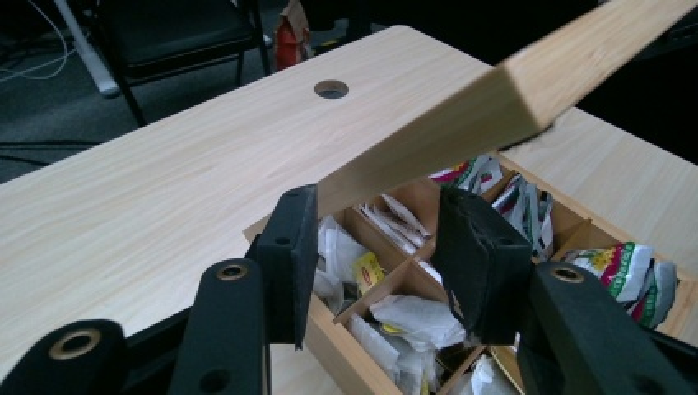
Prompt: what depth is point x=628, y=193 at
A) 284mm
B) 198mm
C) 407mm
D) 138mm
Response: C) 407mm

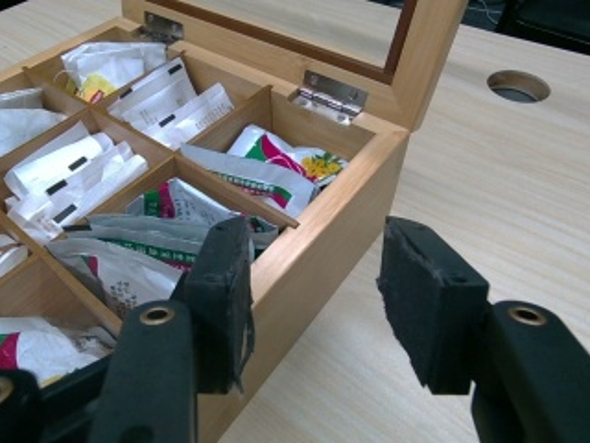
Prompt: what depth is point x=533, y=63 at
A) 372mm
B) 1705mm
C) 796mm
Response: A) 372mm

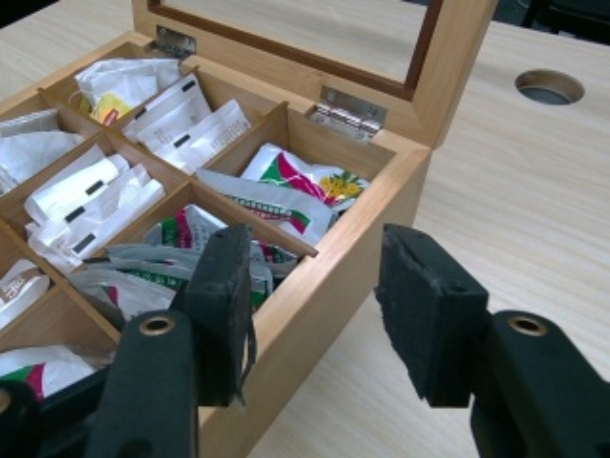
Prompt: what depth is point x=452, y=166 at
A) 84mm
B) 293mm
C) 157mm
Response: B) 293mm

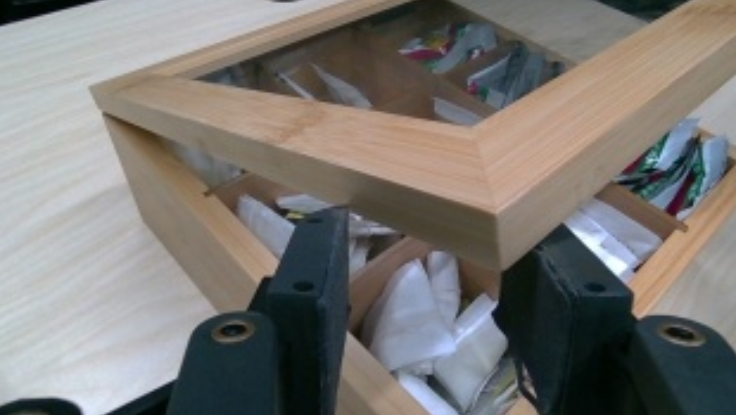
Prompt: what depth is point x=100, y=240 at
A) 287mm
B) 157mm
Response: A) 287mm

